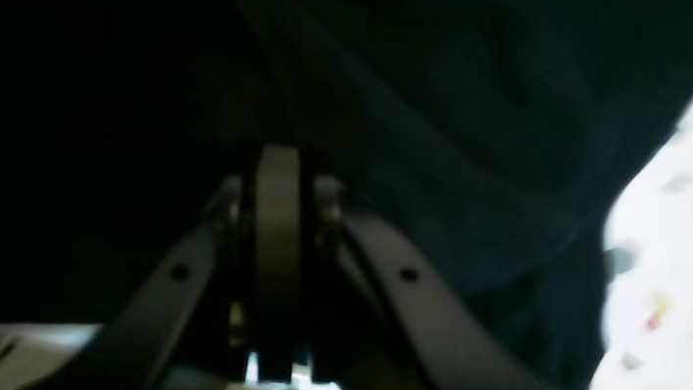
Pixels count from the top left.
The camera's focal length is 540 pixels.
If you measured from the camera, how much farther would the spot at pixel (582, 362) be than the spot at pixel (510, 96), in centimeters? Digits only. 4.5
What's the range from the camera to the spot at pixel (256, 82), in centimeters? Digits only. 15.9
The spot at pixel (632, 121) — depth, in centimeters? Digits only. 18.5
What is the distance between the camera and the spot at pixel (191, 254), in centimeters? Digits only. 8.6
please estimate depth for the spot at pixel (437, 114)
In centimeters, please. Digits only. 17.0
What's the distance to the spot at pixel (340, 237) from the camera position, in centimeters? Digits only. 9.3
